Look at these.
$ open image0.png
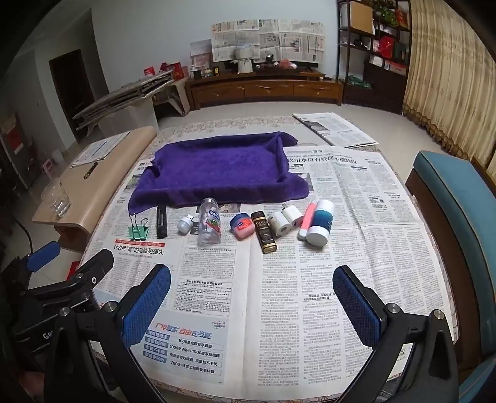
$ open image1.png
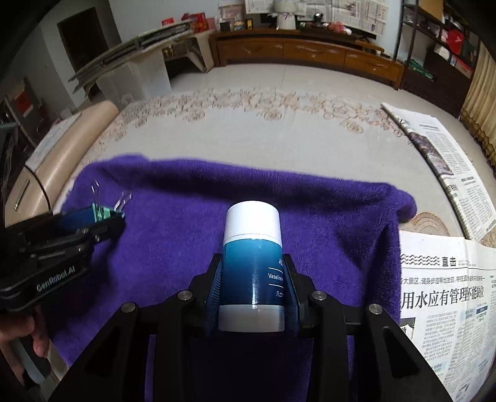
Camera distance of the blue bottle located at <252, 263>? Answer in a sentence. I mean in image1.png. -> As far as I can tell, the blue bottle located at <252, 263> is 3.8 inches from the camera.
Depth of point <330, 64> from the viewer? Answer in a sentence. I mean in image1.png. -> Point <330, 64> is at a depth of 48.7 inches.
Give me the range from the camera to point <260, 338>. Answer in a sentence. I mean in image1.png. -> Measured from the camera, point <260, 338> is 4.2 inches away.
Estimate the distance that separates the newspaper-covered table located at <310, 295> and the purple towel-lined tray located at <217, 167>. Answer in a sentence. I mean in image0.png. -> The distance from the newspaper-covered table located at <310, 295> to the purple towel-lined tray located at <217, 167> is 13.5 inches.
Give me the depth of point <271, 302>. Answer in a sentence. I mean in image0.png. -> The picture puts point <271, 302> at a depth of 9.6 inches.
